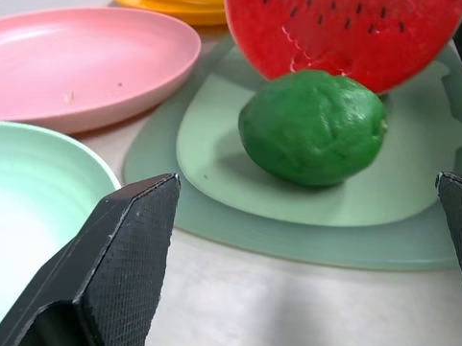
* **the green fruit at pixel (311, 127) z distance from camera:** 15.7 cm
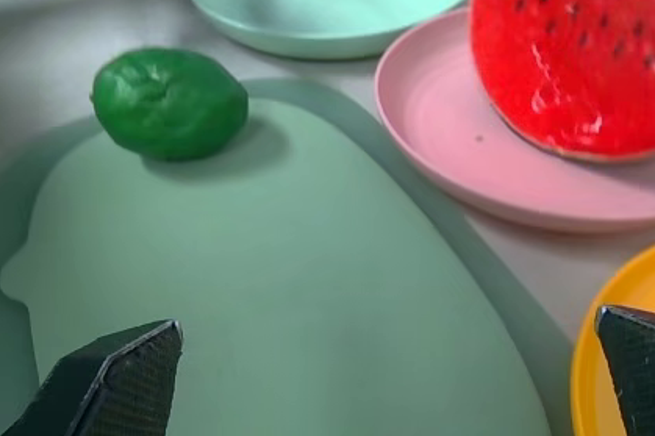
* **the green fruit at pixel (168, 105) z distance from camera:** 27.7 cm
